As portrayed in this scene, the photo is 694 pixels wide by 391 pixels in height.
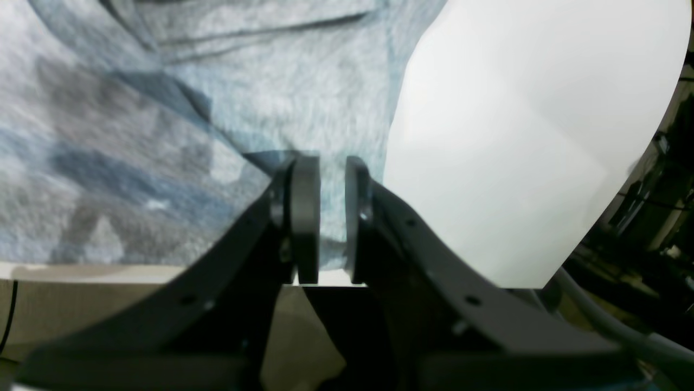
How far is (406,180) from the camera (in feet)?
0.661

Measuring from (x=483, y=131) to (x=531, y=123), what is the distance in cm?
4.9

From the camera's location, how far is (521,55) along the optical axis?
19.0cm

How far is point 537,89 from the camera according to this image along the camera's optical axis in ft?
0.696

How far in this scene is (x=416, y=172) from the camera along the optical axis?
20.1 centimetres

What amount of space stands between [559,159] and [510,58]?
0.128 metres

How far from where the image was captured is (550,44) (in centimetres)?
19.7

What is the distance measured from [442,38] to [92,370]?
182mm

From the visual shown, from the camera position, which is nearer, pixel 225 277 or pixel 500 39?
pixel 225 277

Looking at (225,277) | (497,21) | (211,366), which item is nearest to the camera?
(211,366)

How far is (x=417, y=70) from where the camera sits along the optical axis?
0.162m

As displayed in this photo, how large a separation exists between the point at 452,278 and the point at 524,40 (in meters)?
0.189

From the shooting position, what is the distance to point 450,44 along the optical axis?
0.163 meters

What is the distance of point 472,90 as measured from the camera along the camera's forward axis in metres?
0.187

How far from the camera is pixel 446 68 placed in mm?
170

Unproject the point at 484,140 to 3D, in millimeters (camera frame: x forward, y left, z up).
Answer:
(215, -99, 40)

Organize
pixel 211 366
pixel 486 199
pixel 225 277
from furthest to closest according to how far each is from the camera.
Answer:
pixel 486 199 > pixel 225 277 > pixel 211 366

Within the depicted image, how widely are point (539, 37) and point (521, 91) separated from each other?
1.32 inches

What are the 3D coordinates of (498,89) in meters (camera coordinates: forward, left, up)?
(0.196, -0.100, 0.070)

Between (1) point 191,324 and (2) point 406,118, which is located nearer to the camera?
(1) point 191,324

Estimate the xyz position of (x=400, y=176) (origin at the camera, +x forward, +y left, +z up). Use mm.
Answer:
(197, -35, 13)

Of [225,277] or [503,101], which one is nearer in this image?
[225,277]

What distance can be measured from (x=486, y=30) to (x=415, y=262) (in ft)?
0.532
